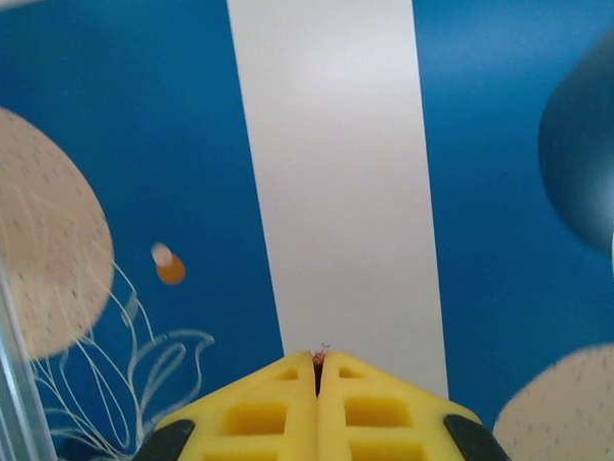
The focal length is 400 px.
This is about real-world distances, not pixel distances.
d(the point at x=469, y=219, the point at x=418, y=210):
3 centimetres.
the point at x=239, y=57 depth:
28 centimetres.
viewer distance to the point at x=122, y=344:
35 centimetres.
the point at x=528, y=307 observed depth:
27 centimetres.
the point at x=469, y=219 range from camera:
27 centimetres.
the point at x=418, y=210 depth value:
28 centimetres.
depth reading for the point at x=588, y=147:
25 centimetres.
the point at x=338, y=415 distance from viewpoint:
7 centimetres.
